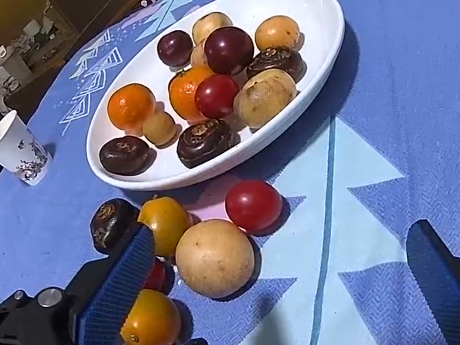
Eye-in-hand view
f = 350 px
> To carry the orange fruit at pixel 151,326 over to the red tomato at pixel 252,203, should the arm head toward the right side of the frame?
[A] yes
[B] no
[A] yes
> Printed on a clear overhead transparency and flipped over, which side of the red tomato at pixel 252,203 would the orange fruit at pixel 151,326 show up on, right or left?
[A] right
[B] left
[A] right
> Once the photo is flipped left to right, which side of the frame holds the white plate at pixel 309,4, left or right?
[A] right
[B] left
[B] left
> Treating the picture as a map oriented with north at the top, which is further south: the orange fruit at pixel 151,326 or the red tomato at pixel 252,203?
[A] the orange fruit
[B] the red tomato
[A] the orange fruit
